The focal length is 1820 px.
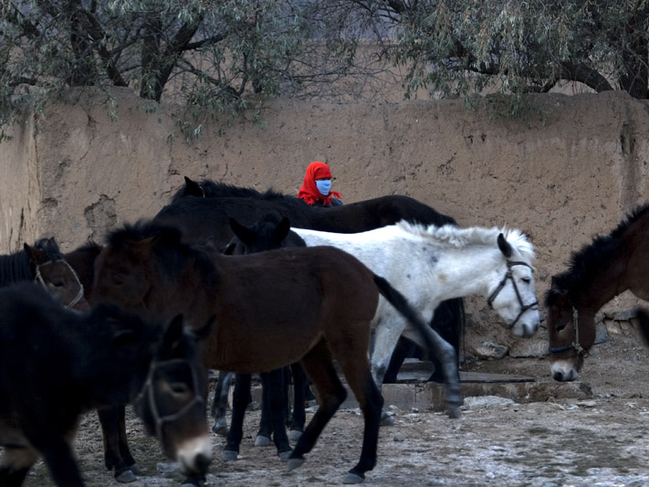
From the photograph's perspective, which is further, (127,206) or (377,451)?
(127,206)

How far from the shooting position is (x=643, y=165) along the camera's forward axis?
20789mm

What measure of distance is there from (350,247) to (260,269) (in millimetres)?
3246

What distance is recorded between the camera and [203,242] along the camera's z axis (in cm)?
1429

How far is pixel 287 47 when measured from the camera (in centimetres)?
2017

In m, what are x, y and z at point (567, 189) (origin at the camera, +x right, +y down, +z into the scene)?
(2.78, -0.62, 20.85)

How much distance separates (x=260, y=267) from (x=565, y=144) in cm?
995

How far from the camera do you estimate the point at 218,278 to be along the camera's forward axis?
1118cm

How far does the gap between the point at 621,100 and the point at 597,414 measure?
617 centimetres

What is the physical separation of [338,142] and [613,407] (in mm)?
5636

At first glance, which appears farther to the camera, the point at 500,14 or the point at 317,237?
the point at 500,14

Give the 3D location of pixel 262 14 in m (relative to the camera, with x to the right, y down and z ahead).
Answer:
(-0.68, -2.51, 19.97)

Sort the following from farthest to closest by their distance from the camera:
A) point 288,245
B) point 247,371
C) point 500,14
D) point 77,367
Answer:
1. point 500,14
2. point 288,245
3. point 247,371
4. point 77,367

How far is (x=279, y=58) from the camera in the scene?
66.8ft

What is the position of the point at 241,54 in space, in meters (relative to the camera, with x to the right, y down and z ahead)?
(-0.92, -2.10, 20.25)

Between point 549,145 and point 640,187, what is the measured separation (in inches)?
45.2

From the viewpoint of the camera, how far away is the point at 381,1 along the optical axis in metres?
22.8

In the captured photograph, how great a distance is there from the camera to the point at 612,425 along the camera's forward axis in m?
14.7

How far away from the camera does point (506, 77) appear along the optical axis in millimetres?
19933

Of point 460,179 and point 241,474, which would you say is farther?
point 460,179

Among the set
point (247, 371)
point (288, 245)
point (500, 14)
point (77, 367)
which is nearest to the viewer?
point (77, 367)

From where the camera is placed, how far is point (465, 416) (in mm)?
15880

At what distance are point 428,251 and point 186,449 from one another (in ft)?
23.5
